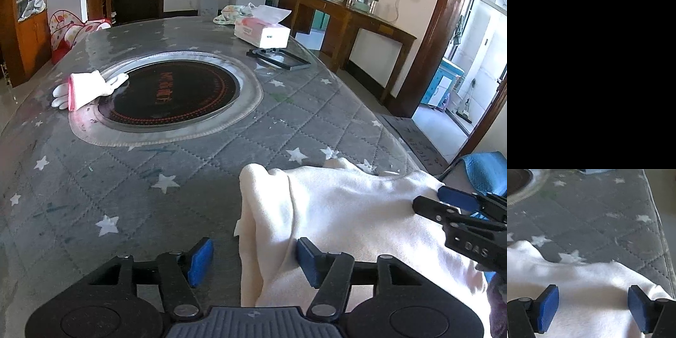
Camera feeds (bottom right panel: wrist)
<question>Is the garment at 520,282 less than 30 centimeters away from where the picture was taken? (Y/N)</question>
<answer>Y</answer>
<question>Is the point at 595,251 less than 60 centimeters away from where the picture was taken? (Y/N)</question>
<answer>Y</answer>
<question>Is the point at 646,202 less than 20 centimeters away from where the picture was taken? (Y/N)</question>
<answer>N</answer>
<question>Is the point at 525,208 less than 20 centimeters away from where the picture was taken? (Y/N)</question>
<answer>N</answer>
